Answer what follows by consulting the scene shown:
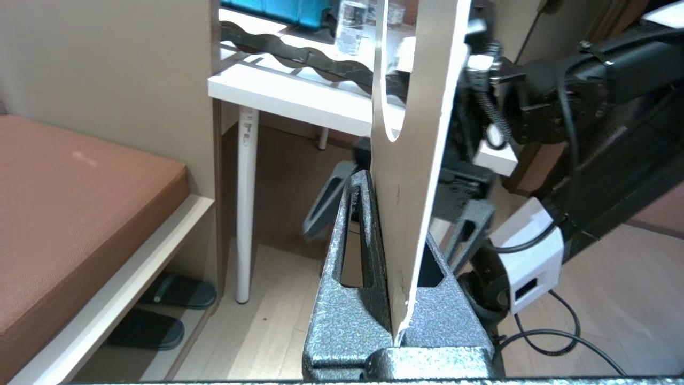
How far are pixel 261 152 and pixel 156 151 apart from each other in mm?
976

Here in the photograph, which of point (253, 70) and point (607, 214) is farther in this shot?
point (253, 70)

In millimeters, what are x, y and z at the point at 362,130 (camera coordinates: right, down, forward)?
(39, -123, 633)

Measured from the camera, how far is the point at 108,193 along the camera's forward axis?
631 mm

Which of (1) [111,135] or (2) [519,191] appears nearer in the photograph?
(1) [111,135]

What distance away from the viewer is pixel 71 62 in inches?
26.52

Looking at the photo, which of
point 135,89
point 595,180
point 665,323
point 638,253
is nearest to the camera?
point 595,180

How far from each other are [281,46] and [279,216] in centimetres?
81.4

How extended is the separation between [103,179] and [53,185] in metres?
0.075

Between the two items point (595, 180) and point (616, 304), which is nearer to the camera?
point (595, 180)

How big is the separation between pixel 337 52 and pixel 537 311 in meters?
1.185

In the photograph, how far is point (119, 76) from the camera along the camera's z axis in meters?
0.672

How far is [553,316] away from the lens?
130.0 cm

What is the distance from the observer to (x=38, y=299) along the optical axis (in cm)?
45.5

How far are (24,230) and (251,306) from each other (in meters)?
0.643

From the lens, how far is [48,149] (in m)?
0.689

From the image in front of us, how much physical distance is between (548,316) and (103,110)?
1534 millimetres

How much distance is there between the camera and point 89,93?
0.706 m

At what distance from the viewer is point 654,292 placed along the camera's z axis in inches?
62.30

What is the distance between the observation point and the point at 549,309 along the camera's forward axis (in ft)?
4.347

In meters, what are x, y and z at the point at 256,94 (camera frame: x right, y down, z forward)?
(-0.154, -0.189, 0.631)

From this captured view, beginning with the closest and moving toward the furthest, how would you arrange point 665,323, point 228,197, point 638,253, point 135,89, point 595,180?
point 595,180 → point 135,89 → point 228,197 → point 665,323 → point 638,253

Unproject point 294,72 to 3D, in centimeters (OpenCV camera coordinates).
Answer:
(-10.1, -27.2, 74.7)
